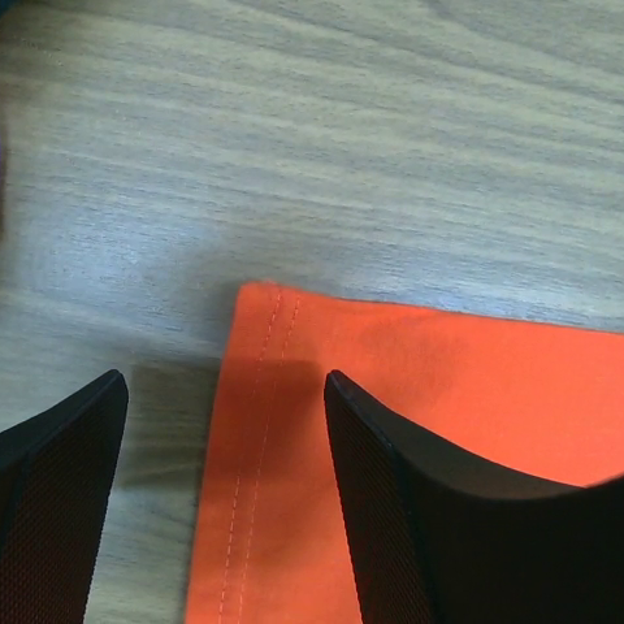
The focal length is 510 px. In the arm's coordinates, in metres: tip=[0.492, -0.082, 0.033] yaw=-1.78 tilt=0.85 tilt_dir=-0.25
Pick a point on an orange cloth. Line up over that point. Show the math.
Orange cloth: at (550, 402)
Spot straight below the gripper: (222, 376)
Offset right in the picture ≈ 0.107 m
Offset up in the picture ≈ -0.010 m
Picture right, in the arm's axes = (cos(yaw), sin(yaw)) = (cos(-1.78), sin(-1.78)) = (-0.208, -0.978)
Picture up, in the arm's axes = (-sin(yaw), cos(yaw)) = (0.978, -0.208)
Move = offset right × picture right + offset up × picture up = 0.107 × (-0.208, -0.978) + (-0.010) × (0.978, -0.208) = (-0.032, -0.103) m
New position = tip + move = (0.492, -0.082) + (-0.032, -0.103) = (0.460, -0.185) m
Length of the move = √((-0.032)² + (-0.103)²) = 0.108 m
Lined up to begin with (within 0.02 m)? 0.108 ≥ 0.02, so no
